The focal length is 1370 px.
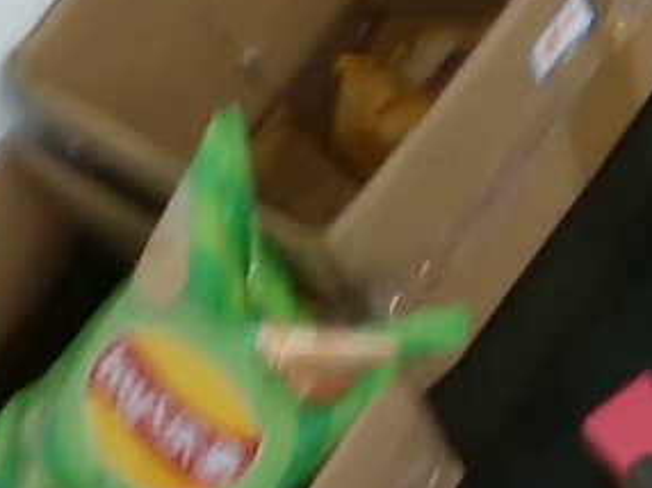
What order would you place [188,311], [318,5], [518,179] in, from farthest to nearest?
[318,5] > [518,179] > [188,311]

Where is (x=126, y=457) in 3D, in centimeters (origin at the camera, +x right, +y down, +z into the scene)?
(-7.2, 7.7, 49.5)

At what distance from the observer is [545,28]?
1.778 ft

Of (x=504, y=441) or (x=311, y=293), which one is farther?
(x=504, y=441)

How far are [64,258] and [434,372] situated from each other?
18.5 cm

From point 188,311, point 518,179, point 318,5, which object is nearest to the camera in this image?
point 188,311

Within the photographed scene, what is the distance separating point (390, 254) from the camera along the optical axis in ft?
1.702

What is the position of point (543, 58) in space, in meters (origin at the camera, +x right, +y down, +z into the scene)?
(0.085, -0.073, 0.551)

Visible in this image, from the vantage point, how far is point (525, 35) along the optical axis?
53.0cm

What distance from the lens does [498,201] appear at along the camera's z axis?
1.891 ft

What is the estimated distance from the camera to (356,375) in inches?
19.38

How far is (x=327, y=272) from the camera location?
0.508 meters

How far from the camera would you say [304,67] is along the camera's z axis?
0.758 m

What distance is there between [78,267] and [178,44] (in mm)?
121

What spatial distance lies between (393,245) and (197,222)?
0.082m

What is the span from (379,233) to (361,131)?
20.5cm

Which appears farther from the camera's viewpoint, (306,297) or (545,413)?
(545,413)

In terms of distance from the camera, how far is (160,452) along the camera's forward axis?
49.1 centimetres

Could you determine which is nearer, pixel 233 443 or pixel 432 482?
pixel 233 443

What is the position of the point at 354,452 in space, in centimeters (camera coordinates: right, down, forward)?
(1.0, 7.7, 51.6)

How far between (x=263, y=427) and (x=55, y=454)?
0.082 m

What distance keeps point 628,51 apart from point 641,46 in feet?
0.054

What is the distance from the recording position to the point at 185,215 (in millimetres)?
477
